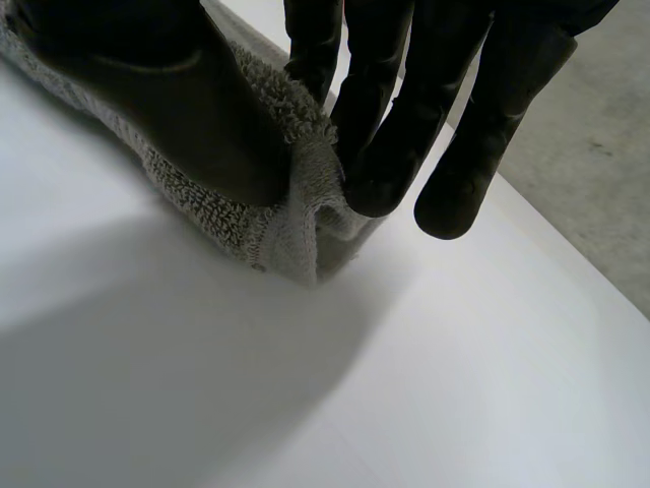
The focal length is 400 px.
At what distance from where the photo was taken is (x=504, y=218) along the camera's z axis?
452 mm

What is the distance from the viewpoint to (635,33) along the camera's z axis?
0.47 m

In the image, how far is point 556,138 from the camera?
1.774 feet

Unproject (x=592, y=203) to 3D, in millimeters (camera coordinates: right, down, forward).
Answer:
(367, -50, 537)

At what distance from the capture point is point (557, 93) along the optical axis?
52.7 centimetres

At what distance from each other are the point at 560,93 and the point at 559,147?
0.07 meters

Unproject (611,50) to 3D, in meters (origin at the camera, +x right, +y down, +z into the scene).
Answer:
(0.357, -0.234, 0.487)

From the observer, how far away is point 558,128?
536 millimetres

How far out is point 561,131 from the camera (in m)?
0.54

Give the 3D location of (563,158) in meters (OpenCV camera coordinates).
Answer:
(0.330, -0.113, 0.542)

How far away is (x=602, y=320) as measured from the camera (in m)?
0.41

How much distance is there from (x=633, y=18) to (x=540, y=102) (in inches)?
4.86

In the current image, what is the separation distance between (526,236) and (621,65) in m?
0.25

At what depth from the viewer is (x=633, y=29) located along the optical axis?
0.47 m

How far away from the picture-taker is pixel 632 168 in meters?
0.51
